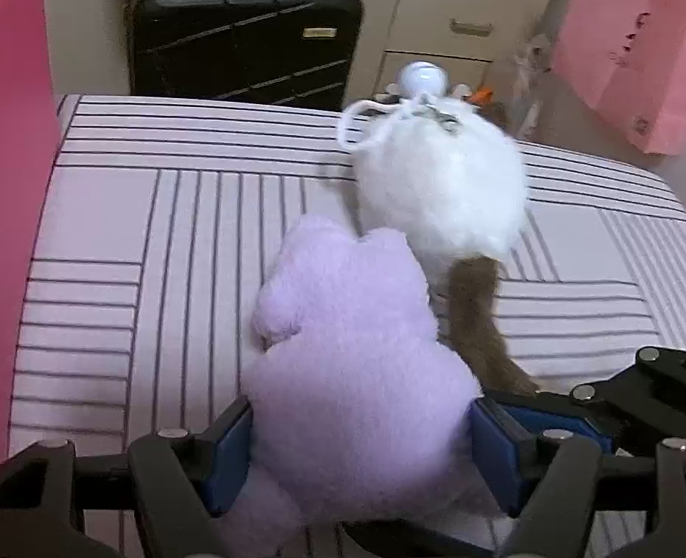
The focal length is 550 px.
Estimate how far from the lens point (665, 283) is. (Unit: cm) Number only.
28.8
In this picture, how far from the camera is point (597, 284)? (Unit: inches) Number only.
10.7
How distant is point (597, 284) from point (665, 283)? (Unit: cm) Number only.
5.9
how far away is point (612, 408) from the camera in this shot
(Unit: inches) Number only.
5.8
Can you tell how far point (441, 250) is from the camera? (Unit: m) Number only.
0.206
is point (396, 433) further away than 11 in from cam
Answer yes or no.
no
